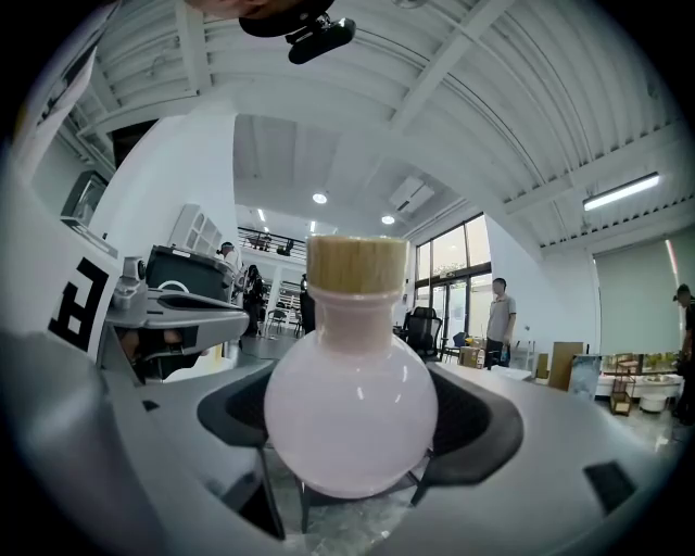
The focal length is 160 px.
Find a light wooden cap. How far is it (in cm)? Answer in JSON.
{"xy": [341, 265], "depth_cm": 6.3}
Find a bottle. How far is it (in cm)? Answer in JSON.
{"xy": [351, 399], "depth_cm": 5.9}
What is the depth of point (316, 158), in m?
4.747
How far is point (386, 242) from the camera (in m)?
0.063
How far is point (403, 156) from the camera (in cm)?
135.4
